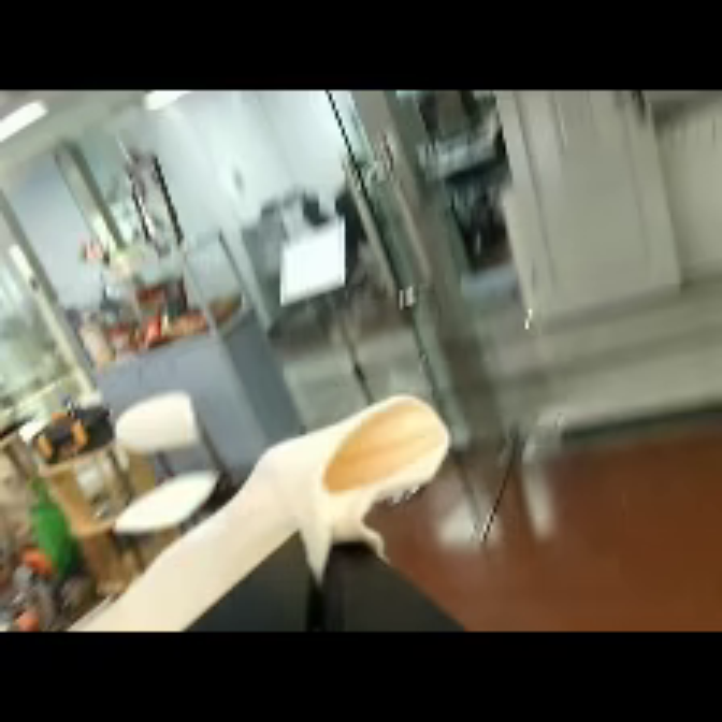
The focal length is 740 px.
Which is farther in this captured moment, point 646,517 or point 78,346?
point 78,346

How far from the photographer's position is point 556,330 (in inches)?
138.15

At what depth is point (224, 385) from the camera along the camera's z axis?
3.148m

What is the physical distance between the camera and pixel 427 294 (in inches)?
132.20

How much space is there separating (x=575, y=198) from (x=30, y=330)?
99.11 inches

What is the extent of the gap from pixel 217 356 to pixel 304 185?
83.4 centimetres

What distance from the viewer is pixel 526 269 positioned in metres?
3.270

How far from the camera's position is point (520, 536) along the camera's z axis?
2347 mm

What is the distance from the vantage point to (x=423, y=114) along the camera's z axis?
311.0 cm

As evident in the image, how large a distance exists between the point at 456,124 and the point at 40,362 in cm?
216.7

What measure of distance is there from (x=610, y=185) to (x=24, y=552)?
2840 millimetres

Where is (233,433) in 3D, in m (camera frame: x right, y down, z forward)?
(-0.346, 0.136, 3.226)

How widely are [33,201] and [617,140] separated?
2.519m

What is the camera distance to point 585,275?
3257mm

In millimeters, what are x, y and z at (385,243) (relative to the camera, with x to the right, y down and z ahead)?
(318, -700, 3247)

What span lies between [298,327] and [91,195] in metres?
1.094

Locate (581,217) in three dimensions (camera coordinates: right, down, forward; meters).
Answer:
(1.149, -0.792, 3.163)

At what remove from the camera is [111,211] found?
3324mm

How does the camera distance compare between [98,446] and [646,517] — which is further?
[98,446]

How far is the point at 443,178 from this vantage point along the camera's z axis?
10.477 feet
